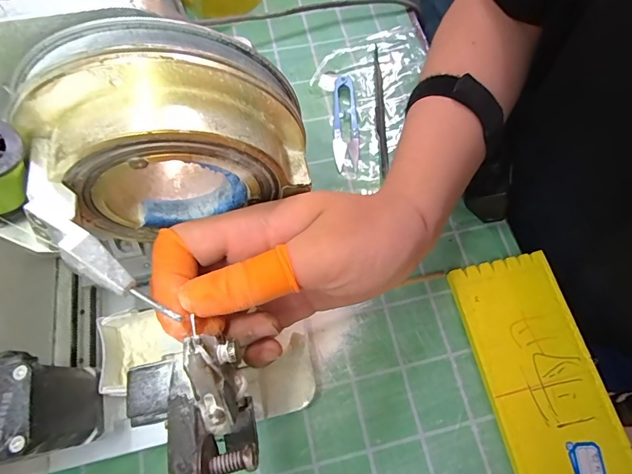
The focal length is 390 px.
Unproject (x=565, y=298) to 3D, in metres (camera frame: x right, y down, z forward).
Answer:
(0.195, 0.048, 0.287)

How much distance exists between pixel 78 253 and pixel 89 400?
130mm

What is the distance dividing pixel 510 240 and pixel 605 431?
0.151 metres

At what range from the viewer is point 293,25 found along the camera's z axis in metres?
0.423

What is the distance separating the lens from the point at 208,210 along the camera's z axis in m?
0.207

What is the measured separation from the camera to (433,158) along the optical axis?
0.232 metres

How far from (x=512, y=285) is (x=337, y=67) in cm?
27.4

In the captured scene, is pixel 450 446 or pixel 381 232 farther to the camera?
pixel 450 446

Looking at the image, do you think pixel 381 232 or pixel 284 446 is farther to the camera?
pixel 284 446

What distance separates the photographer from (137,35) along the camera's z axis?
144 millimetres

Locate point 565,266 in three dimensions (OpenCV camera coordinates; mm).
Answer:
(199, 24, 292)

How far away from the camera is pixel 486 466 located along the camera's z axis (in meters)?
0.260

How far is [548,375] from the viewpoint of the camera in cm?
26.6

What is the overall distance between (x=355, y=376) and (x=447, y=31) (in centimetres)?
27.8

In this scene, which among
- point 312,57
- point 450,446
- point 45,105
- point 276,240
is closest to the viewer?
point 45,105

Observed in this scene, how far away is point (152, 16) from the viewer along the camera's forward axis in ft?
0.469

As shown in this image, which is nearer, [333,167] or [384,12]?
[333,167]

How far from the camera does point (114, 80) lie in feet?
0.469

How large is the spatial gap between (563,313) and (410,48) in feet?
1.014

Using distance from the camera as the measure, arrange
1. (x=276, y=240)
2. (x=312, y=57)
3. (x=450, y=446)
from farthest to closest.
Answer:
(x=312, y=57)
(x=450, y=446)
(x=276, y=240)

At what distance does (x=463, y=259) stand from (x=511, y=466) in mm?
153

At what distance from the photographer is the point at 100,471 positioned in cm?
27.8

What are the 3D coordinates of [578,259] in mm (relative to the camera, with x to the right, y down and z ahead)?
(207, 17, 288)
